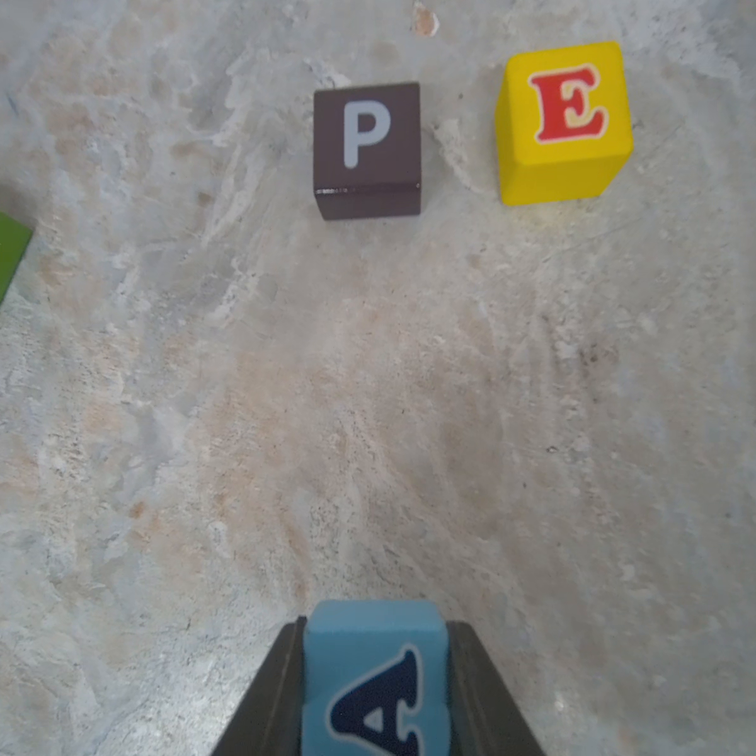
How far are the pincers' tips from the block seen at [380, 707] (inches)? Leave out the unit. -> 0.6
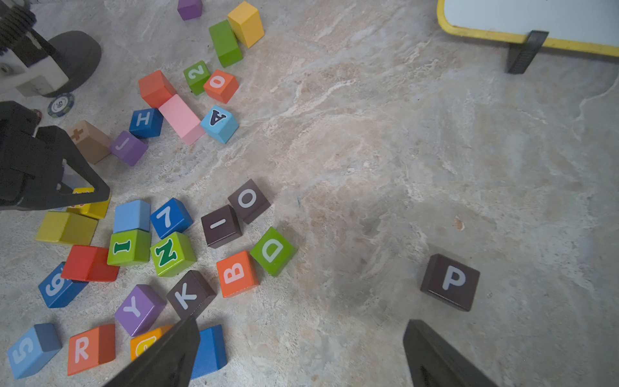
How far are the pincers' tips from the long pink block seen at [181, 119] (inches)? Leave out the unit. -> 10.4
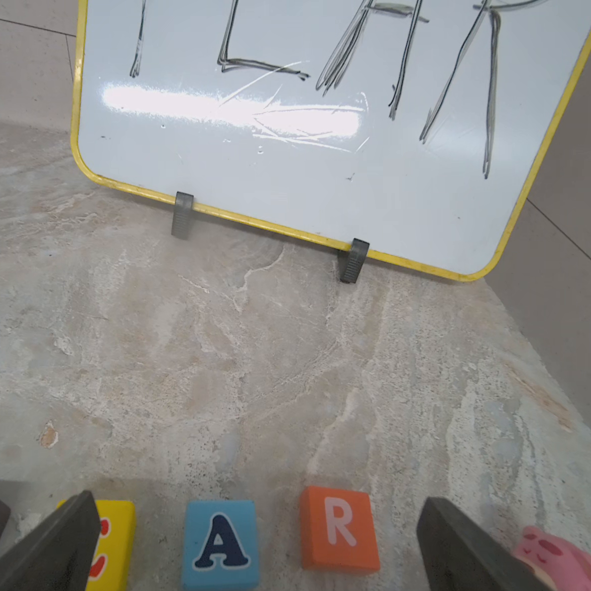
How far are the pincers' tips from the block seen at [220, 546] (inches)? Leave out the unit. -> 2.1
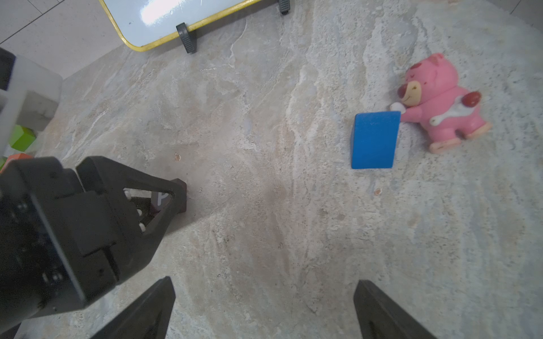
How far are the pincers' tips from the pink bear (inches)? Leave out the unit. -> 6.5
